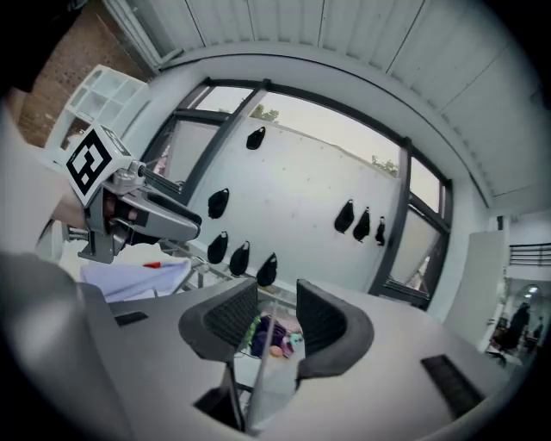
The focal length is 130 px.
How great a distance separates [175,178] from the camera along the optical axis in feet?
3.758

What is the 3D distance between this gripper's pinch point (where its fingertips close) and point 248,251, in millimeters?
841

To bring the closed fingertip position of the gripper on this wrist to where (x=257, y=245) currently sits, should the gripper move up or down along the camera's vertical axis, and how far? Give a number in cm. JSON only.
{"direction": "down", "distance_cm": 16.3}

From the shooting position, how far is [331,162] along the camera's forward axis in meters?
0.984

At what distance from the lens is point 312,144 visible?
3.314 ft

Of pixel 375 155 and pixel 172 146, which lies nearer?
pixel 375 155

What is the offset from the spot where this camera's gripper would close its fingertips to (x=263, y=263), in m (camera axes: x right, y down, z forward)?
(-0.088, 0.290, 0.787)

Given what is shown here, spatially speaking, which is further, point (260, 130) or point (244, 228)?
point (260, 130)

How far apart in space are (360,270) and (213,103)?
7.517 feet

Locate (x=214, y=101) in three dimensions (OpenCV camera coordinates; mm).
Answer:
(-762, -1393, 1196)

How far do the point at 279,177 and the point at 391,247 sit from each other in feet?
3.429

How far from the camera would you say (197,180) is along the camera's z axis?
934 millimetres

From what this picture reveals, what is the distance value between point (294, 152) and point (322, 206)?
0.489m

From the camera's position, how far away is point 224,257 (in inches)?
35.34

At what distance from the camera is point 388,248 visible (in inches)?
32.47

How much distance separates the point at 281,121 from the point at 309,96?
48.8 centimetres

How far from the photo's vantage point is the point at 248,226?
36.86 inches

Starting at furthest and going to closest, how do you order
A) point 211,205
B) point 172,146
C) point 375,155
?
point 172,146, point 375,155, point 211,205

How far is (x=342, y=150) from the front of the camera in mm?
997

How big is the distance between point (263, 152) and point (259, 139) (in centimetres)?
13.6

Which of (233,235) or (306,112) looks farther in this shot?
(306,112)

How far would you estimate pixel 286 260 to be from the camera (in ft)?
2.949

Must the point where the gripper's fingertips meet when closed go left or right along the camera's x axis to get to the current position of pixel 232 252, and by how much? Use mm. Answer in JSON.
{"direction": "left", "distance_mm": 321}

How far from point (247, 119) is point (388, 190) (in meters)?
1.463

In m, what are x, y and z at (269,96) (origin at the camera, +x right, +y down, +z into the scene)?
(-0.089, -1.298, 1.136)

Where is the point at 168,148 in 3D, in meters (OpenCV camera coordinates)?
(-1.320, -0.807, 1.202)

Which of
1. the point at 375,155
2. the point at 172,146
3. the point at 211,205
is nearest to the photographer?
the point at 211,205
